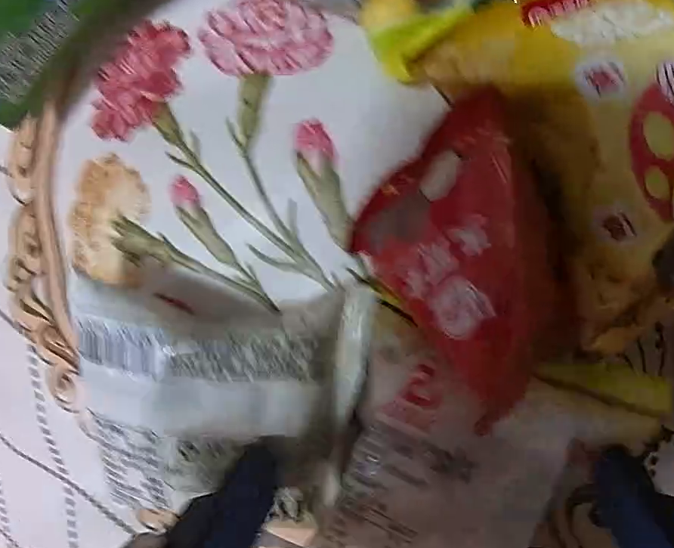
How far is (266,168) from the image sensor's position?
14.2 cm

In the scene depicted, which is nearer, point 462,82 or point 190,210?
point 462,82

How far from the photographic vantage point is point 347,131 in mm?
134

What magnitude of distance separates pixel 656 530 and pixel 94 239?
18.4 centimetres

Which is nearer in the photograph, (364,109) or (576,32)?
(576,32)

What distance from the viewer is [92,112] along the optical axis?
0.541 feet

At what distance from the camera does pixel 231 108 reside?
0.146 metres

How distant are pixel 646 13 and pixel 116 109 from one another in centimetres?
17.5

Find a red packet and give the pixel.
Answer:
[460,255]

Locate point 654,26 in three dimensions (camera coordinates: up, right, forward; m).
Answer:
(0.062, 0.071, 0.082)

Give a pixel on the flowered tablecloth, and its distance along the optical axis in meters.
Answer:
(249,126), 0.144 meters

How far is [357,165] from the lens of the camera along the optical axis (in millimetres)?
133

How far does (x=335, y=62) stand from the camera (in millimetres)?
134

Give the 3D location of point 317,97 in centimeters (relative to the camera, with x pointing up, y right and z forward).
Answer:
(5.3, -0.7, 13.7)

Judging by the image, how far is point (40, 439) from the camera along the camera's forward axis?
17.4cm

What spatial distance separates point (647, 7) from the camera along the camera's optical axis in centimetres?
8.3

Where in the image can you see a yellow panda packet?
(642,162)

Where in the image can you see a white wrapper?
(202, 359)

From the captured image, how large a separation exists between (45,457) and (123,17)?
0.609 feet

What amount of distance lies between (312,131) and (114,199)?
0.078 metres
